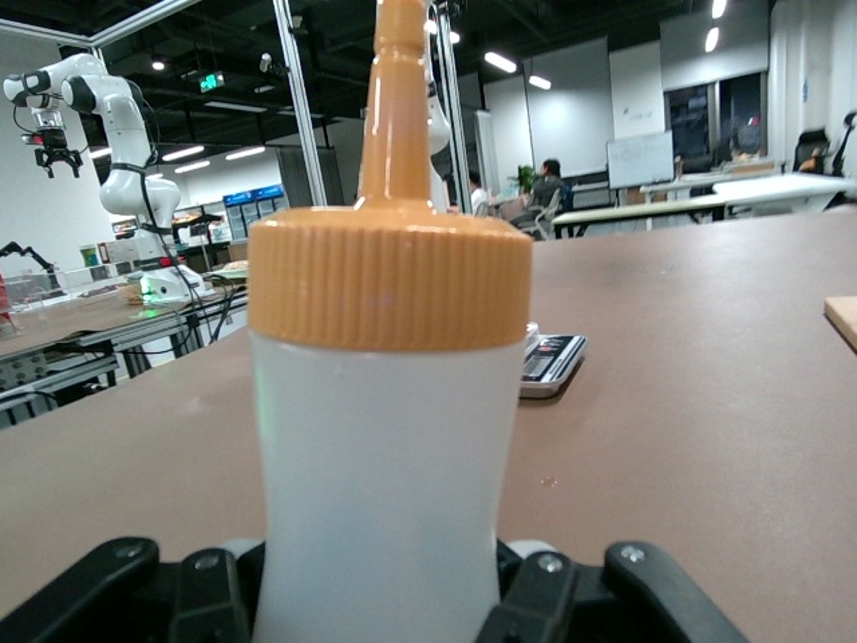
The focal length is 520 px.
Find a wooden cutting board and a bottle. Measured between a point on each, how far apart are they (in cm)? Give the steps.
Wooden cutting board: at (837, 315), depth ≈ 53.6 cm
Bottle: at (388, 302), depth ≈ 7.1 cm
Gap in the image plane ≈ 42.9 cm
Depth gap = 53.6 - 7.1 = 46.5 cm
Straight-line distance = √(gap in the image plane² + depth gap²) = √(42.9² + 46.5²) = 63.3 cm
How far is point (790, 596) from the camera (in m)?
0.225
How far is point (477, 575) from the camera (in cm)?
9.0
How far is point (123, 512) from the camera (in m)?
0.386
